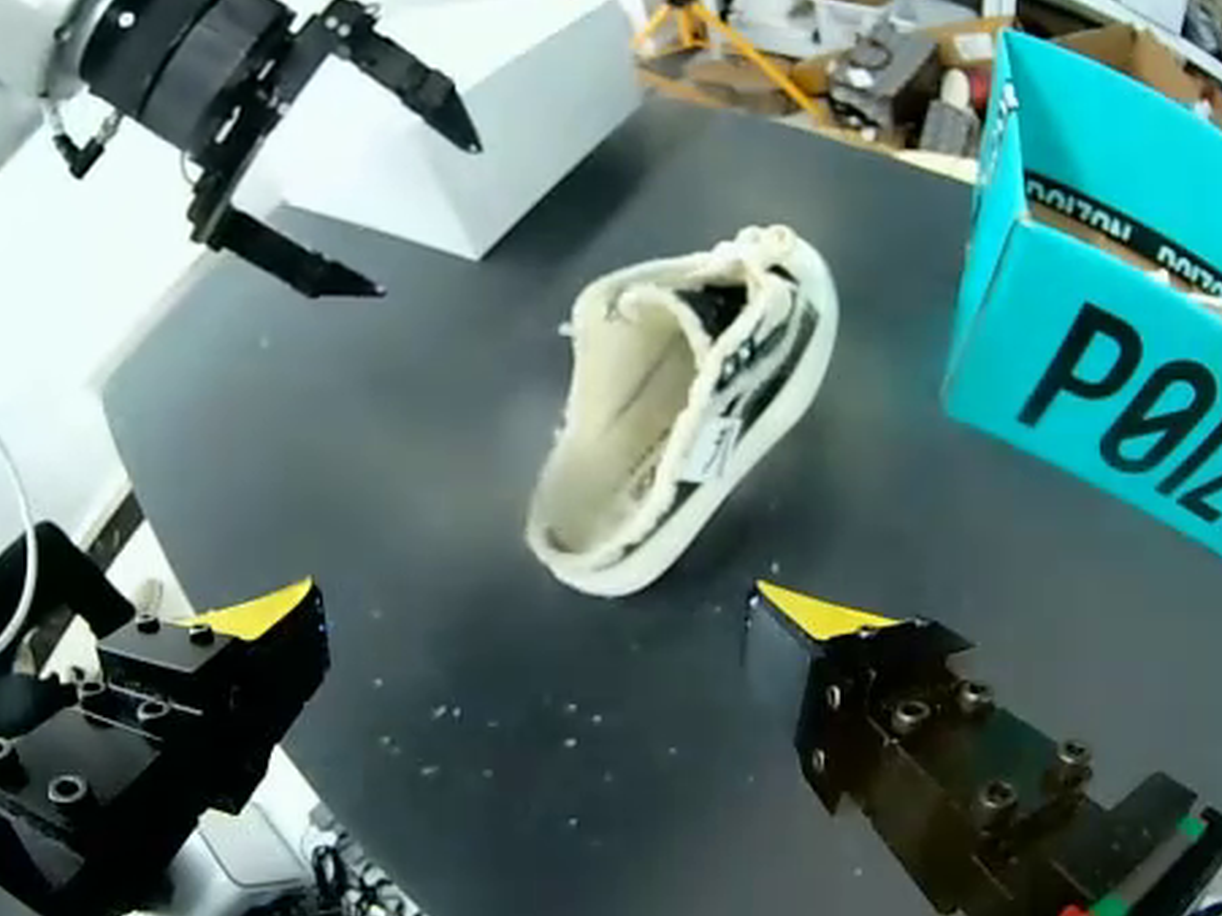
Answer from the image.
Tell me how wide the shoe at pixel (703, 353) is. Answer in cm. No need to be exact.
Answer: 13
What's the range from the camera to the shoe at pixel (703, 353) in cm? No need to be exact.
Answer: 25
